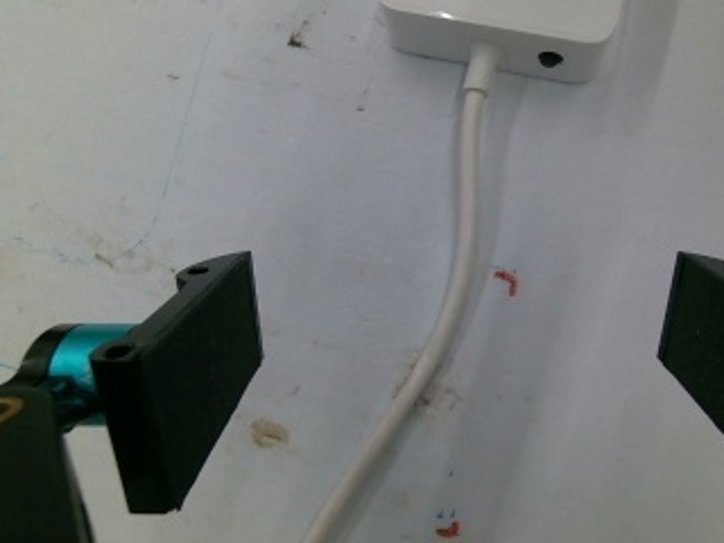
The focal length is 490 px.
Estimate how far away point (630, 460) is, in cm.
17.7
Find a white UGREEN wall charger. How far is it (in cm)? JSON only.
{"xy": [550, 35], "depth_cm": 16.6}
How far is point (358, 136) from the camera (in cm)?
20.2
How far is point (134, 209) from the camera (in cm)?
21.3
